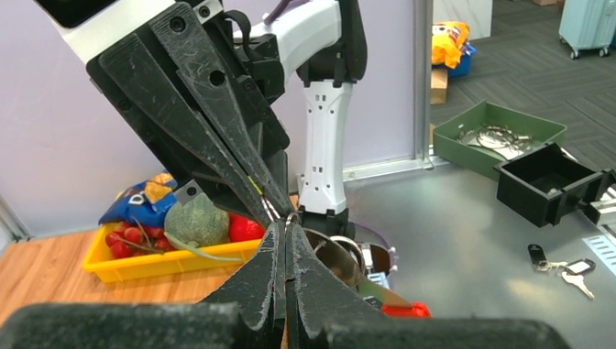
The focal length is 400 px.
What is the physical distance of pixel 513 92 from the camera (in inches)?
114.55

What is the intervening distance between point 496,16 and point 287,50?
15.284ft

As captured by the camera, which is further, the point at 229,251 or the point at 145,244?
the point at 145,244

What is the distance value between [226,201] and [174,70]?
0.075m

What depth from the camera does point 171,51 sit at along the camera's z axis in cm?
18.9

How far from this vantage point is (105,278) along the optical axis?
29.14 inches

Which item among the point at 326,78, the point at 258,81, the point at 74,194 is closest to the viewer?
the point at 258,81

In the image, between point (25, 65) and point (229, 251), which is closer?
point (229, 251)

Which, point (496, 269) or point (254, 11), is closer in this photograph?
point (496, 269)

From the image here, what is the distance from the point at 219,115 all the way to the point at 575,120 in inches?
112.68

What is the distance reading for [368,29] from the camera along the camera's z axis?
2.577 feet

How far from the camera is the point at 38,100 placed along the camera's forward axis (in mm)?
796

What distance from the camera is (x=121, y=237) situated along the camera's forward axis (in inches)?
29.76

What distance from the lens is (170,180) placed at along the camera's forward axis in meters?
0.824

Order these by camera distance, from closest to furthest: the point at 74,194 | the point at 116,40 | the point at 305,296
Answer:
the point at 305,296 < the point at 116,40 < the point at 74,194

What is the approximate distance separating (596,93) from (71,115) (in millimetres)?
3101

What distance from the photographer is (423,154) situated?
938mm

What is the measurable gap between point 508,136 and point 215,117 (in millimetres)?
921

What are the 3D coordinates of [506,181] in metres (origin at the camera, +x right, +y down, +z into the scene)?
(0.363, 0.014, 0.742)

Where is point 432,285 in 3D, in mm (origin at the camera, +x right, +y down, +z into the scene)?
(201, 181, 649)

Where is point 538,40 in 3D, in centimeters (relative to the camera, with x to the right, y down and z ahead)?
(203.2, -118.1, 361.2)

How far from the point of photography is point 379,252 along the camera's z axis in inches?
28.27

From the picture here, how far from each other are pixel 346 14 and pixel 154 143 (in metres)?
0.377
